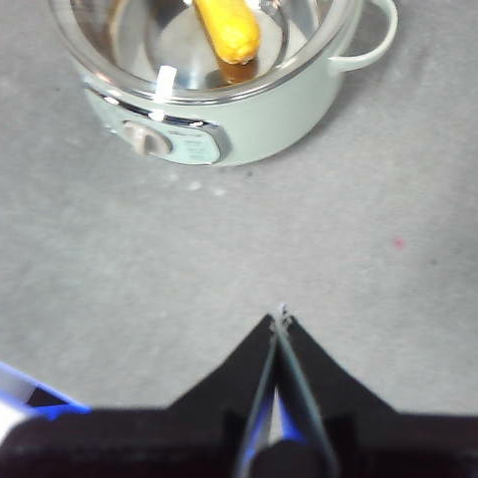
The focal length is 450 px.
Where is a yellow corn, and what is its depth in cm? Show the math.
Position in the image: (227, 26)
Edges: (208, 36), (254, 17)
Apparent size = √((254 − 208)² + (36 − 17)²) = 50 px
Physical size ≈ 4.1 cm
Depth = focal length × physical size / apparent size = 450 × 4.1 / 50 = 36.9 cm
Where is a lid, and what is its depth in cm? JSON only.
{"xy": [117, 51], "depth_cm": 39.8}
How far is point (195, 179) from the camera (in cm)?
43.5
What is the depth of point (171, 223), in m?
0.426
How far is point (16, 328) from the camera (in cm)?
40.4
